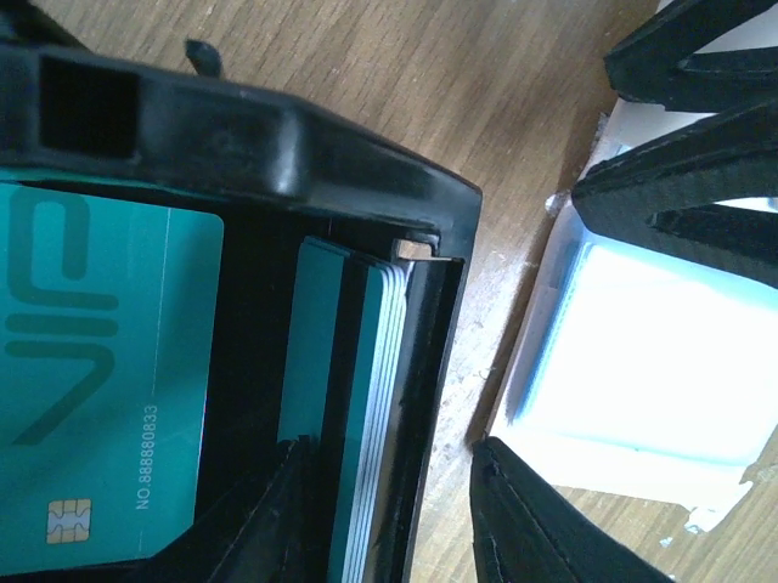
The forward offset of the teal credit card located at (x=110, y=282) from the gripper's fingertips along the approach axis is 0.017 meters.
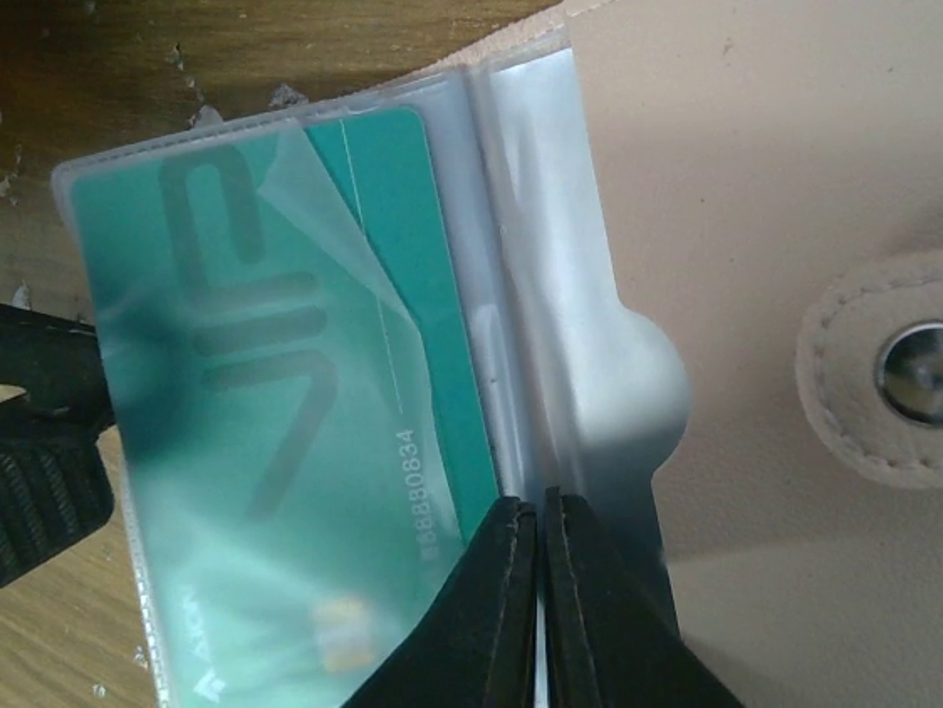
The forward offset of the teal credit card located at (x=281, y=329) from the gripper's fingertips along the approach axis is 0.018 meters.
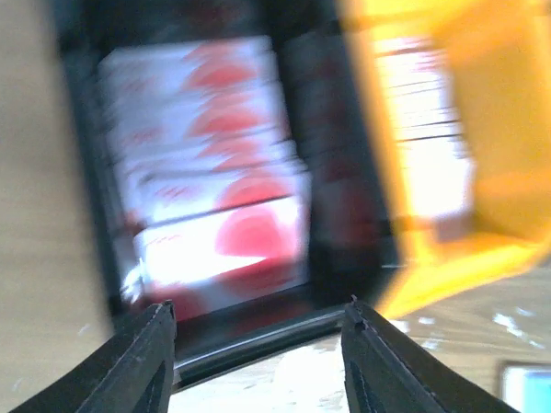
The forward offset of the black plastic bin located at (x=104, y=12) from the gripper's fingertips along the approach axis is 0.120 meters.
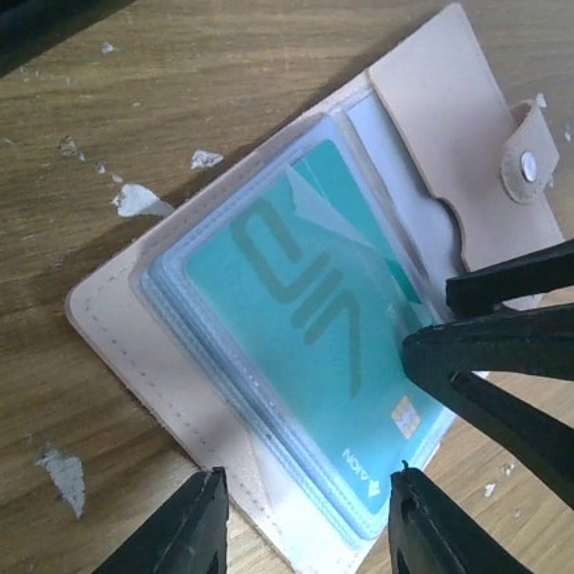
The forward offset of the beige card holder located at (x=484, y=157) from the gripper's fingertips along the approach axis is 0.100 meters.
